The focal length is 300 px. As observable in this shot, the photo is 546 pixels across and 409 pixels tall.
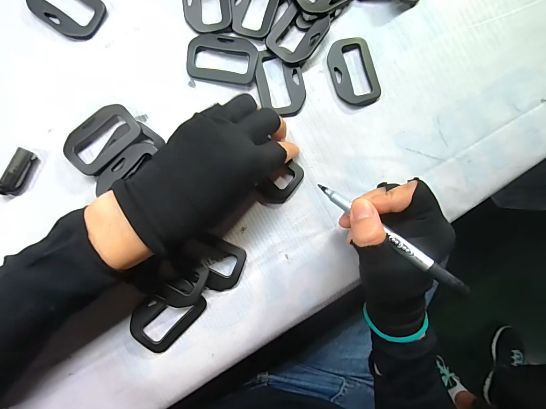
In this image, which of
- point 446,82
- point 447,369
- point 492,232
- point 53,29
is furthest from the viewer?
point 492,232

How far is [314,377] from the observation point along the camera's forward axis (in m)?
0.398

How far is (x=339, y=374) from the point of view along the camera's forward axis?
41.1 centimetres

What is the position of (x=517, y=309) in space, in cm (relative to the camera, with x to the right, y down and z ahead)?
(120.5, 51.9, 149.2)

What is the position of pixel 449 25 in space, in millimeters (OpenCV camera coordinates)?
(173, -176, 298)

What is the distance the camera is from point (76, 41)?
257mm

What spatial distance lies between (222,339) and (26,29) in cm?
31.0

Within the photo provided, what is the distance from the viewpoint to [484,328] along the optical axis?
1.133m

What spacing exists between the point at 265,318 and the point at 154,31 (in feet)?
0.889

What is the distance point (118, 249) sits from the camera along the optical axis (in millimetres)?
188

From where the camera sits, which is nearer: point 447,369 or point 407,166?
point 407,166

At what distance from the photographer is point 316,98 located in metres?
0.278

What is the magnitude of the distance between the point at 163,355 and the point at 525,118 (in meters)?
0.405

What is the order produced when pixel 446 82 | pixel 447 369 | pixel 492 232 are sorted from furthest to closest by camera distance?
1. pixel 492 232
2. pixel 447 369
3. pixel 446 82

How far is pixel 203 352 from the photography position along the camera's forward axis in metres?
0.258

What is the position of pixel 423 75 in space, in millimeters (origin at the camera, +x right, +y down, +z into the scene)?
(145, -125, 293)

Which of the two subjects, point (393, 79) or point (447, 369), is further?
point (447, 369)

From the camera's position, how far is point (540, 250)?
1.400m

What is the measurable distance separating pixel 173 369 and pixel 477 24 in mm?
429

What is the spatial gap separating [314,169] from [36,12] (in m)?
0.270

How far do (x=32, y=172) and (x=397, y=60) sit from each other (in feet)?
1.113

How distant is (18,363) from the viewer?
0.201 metres
